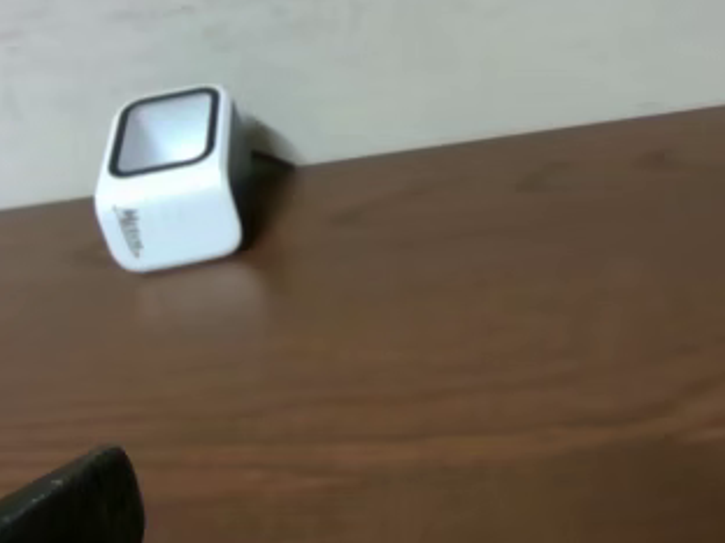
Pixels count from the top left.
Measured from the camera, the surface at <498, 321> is 0.406 metres away.
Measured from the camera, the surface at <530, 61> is 0.569 metres away.
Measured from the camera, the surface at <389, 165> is 0.608 metres away.
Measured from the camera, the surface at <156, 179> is 0.515 metres away.
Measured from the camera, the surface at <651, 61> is 0.553 metres away.
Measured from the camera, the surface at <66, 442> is 0.416 metres away.
